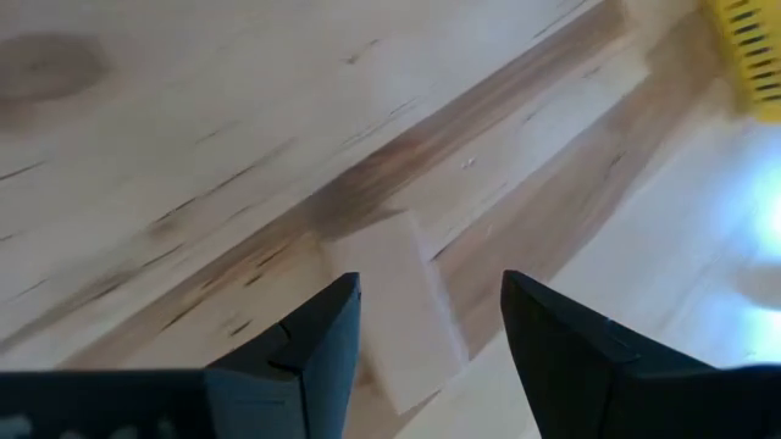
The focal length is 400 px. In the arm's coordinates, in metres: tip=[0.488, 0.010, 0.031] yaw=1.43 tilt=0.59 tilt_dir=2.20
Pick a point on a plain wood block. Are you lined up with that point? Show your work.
Plain wood block: pixel (397, 304)
Spot straight below the gripper: (385, 276)
Error right in the image ≈ 0.006 m
Error up in the image ≈ -0.010 m
Image right, in the arm's axes = (cos(yaw), sin(yaw)) = (cos(1.43), sin(1.43)) = (0.140, 0.990)
Image up, in the arm's axes = (-sin(yaw), cos(yaw)) = (-0.990, 0.140)
Move = error right × image right + error up × image up = 0.006 × (0.140, 0.990) + (-0.010) × (-0.990, 0.140) = (0.011, 0.005) m
New position = tip + move = (0.488, 0.010) + (0.011, 0.005) = (0.499, 0.015) m
Distance to move = √(0.011² + 0.005²) = 0.012 m
Lined up (within 0.02 m)? 0.012 < 0.02, so yes
